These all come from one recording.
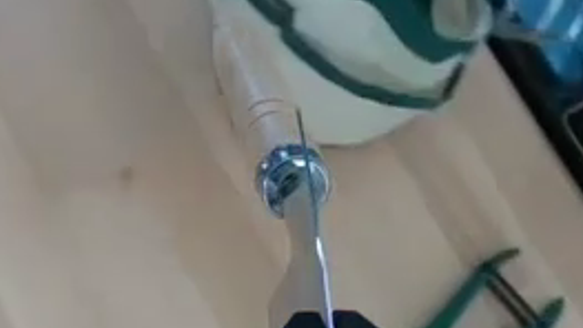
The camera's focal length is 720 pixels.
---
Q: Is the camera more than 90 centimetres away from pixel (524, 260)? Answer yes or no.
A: No
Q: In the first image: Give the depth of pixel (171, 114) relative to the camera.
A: 41.4 centimetres
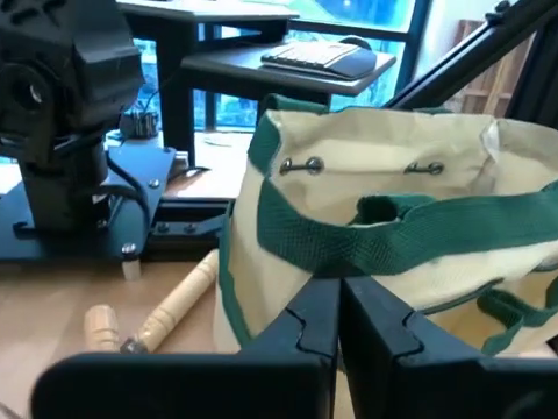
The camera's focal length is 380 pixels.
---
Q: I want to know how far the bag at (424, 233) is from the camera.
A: 11.8 centimetres
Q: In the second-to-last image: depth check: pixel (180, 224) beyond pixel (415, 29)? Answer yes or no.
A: Yes
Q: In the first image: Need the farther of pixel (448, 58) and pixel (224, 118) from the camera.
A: Pixel (224, 118)
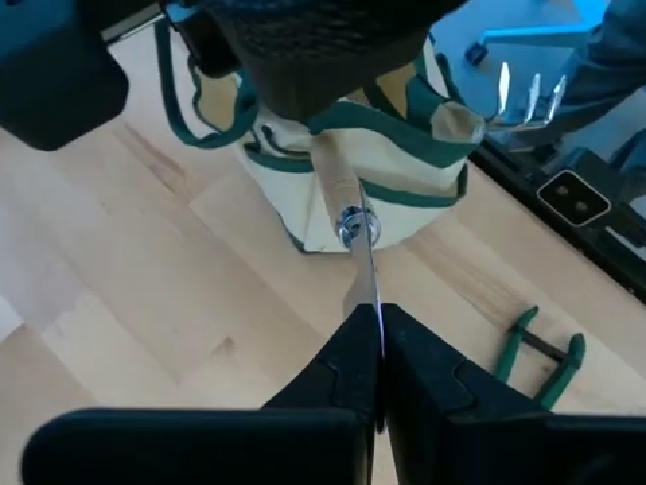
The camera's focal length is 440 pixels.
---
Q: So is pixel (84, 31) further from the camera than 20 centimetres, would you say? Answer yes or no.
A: No
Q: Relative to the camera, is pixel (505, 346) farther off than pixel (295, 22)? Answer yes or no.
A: Yes
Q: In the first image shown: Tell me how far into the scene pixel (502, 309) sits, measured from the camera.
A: 41.6 centimetres
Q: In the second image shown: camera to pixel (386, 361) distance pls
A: 6.0 centimetres
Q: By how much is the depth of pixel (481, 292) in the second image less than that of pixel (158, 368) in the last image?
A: 17.6 centimetres
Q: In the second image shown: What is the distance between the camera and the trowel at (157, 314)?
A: 23.6 centimetres
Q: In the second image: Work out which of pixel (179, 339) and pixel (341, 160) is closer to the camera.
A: Pixel (341, 160)
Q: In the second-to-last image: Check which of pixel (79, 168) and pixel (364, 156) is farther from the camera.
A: Pixel (79, 168)
